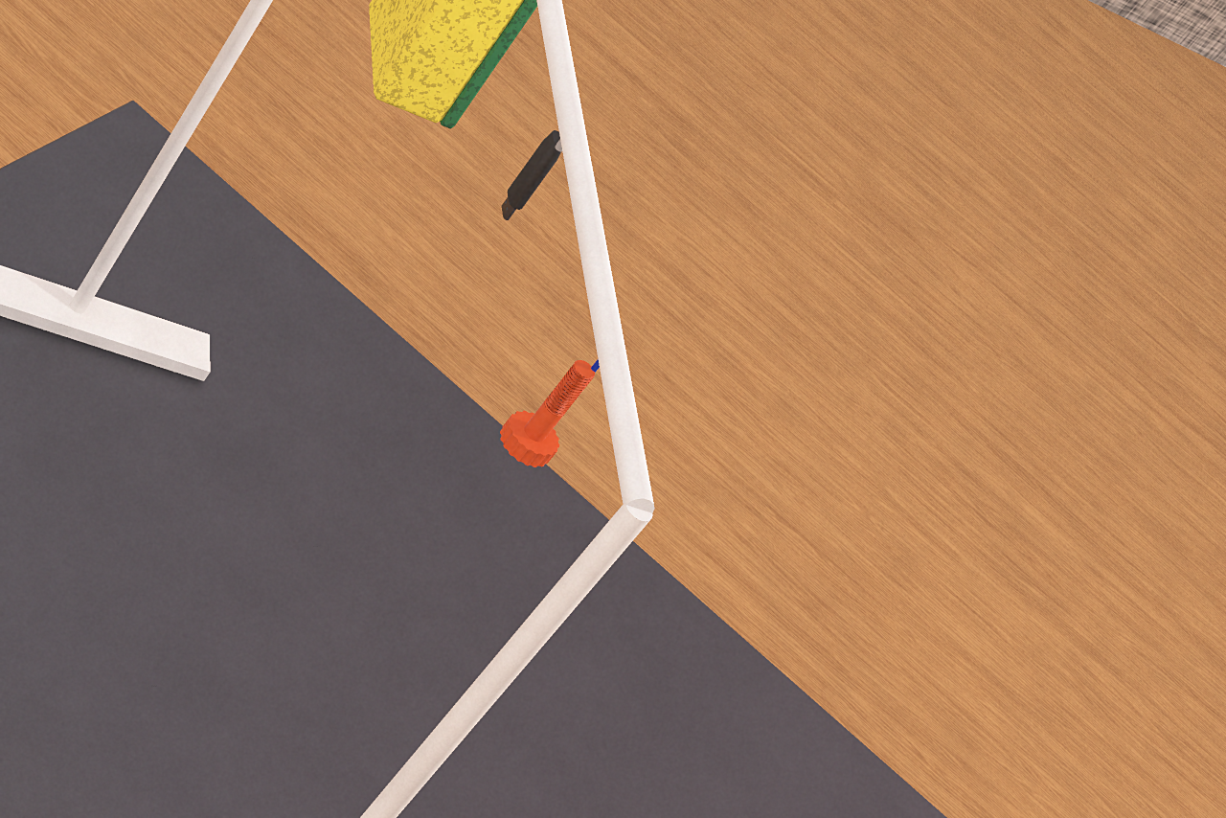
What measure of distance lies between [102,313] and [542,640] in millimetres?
668

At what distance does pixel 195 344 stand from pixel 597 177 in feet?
5.500

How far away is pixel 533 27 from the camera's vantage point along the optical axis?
10.570 feet

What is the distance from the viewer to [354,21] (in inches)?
118.20

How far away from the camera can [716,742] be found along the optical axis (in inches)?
57.06

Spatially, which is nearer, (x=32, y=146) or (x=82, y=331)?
(x=82, y=331)

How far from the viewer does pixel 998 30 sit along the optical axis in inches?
157.74

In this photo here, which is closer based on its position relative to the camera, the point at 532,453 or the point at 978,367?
the point at 532,453

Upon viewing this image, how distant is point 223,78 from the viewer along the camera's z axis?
4.205 feet

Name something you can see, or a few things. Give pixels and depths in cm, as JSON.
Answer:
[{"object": "plug", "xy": [532, 175], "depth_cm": 89.6}]

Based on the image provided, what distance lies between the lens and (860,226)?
3.335m

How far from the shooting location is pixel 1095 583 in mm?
3056

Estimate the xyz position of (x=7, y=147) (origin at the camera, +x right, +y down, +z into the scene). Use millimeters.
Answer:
(-601, -259, 2503)

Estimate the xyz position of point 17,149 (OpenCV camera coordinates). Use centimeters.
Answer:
(-59.2, -25.8, 250.9)

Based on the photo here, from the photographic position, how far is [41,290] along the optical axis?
1.378m

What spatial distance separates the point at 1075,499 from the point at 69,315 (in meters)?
1.996

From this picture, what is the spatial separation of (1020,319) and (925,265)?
15.6cm

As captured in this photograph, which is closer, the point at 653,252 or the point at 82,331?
the point at 82,331
